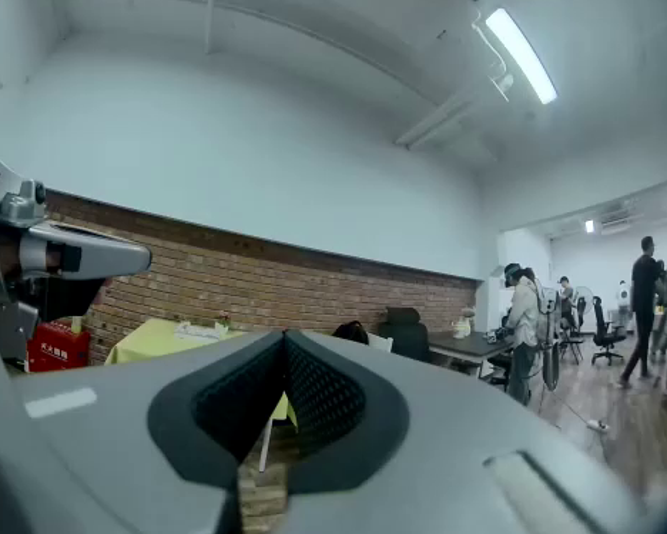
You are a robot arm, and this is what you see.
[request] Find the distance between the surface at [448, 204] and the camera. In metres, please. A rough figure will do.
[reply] Somewhere near 2.54 m.
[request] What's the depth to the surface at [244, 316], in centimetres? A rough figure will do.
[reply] The surface at [244, 316] sits about 145 cm away.
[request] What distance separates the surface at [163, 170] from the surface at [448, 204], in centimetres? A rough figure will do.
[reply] About 297 cm, straight-line.
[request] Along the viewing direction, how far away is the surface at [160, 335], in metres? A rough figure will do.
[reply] The camera is 0.91 m from the surface at [160, 335].
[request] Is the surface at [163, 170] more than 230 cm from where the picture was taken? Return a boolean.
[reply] False
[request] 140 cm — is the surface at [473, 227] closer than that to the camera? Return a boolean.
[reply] False
